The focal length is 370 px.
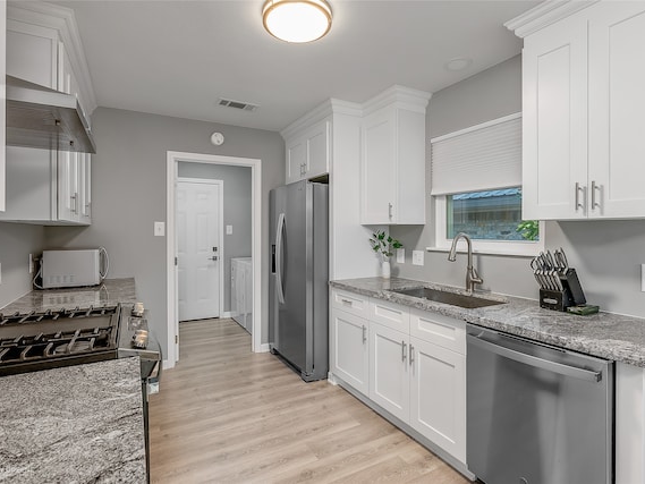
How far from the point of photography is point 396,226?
11.0 ft

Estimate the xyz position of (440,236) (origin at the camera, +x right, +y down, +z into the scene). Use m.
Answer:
(0.94, -0.05, 2.94)

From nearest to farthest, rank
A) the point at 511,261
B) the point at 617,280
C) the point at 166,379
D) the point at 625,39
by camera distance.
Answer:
the point at 625,39, the point at 617,280, the point at 511,261, the point at 166,379

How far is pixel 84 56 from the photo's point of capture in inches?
88.5

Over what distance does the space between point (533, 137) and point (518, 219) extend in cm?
67

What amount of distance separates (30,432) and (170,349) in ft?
9.53

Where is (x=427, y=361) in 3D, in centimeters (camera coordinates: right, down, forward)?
(61, 69, 213)

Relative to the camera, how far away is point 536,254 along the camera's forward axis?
2234mm

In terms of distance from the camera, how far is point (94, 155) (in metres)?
3.14

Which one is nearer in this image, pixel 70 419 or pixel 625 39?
pixel 70 419

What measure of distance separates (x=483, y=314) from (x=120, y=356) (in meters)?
1.60

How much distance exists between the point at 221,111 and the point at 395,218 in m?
1.85

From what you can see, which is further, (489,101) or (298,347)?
(298,347)

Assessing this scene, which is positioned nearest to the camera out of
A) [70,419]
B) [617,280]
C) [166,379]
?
[70,419]

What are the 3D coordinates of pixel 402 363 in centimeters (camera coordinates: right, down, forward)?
(51, 76, 232)

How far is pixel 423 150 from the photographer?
301cm

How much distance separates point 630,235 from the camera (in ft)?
5.88

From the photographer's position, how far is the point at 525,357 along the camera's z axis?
155 cm

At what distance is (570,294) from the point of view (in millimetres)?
1872

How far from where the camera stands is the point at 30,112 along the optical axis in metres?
1.27

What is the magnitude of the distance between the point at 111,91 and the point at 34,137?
153 cm

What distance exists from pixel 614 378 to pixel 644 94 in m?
1.13

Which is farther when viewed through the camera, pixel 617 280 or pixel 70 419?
pixel 617 280
